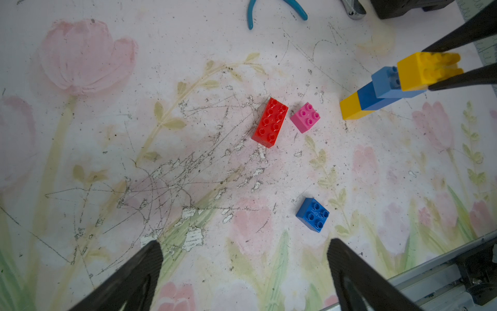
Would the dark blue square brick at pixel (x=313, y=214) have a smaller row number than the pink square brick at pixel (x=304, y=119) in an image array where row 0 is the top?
no
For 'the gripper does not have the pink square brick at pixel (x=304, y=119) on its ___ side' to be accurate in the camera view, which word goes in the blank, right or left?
left
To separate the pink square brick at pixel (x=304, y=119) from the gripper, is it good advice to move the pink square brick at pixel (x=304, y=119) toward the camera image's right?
yes
